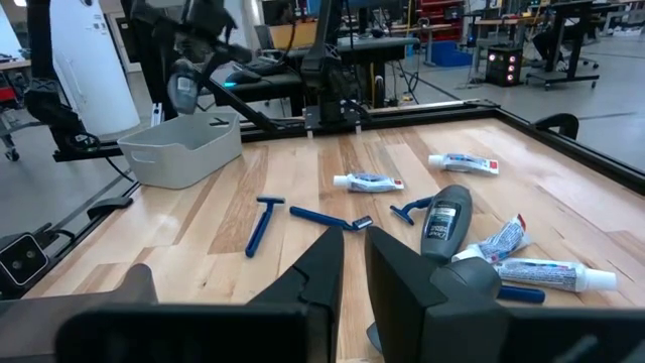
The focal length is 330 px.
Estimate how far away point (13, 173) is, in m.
3.397
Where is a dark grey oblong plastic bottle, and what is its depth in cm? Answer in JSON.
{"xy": [446, 223], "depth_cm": 33.0}
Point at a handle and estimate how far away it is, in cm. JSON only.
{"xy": [307, 215], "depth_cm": 43.0}
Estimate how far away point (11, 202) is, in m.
2.763
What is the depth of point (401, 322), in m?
0.070
